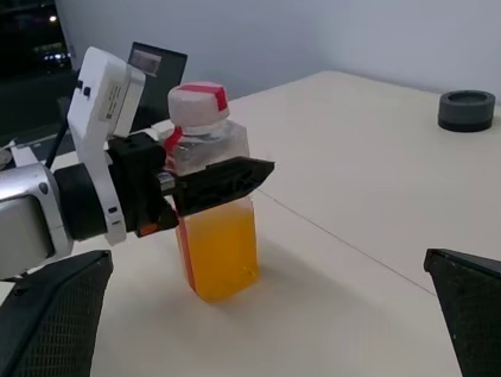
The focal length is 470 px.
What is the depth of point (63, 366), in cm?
7.3
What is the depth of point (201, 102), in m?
0.292
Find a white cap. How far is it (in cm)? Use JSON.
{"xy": [197, 104], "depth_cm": 29.2}
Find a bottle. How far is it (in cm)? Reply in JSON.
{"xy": [219, 237], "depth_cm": 34.5}
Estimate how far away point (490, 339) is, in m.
0.079
